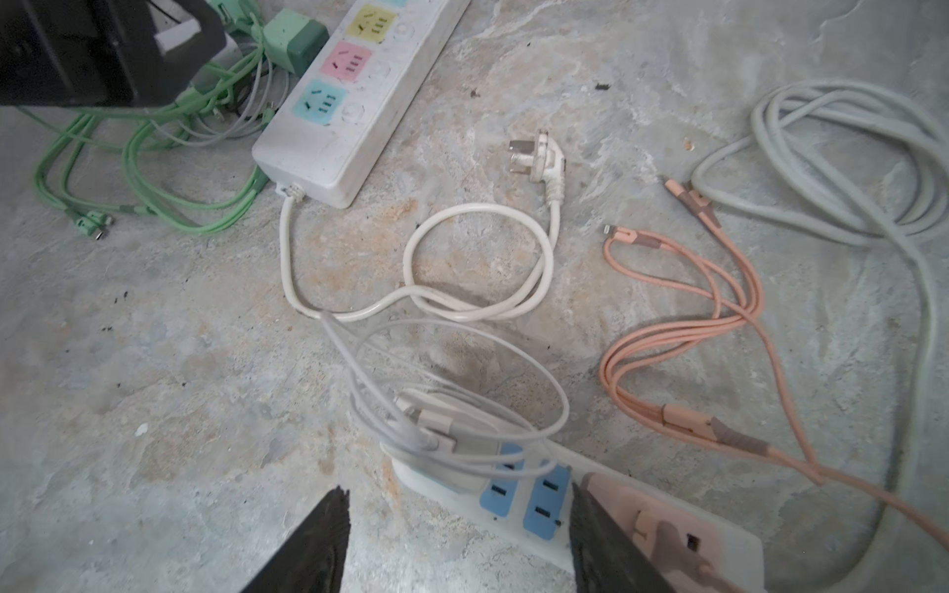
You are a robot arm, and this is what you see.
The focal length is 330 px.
**Question:** If the robot clears objects from right to left in the image, which does it pick first, the white plug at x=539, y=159 or the white adapter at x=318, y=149? Return JSON.
**Answer:** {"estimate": "the white plug"}

**Question:** If the image's left-right axis were kept as is, which side of the white adapter would the white plug be on: left or right? Return JSON.
**Answer:** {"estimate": "right"}

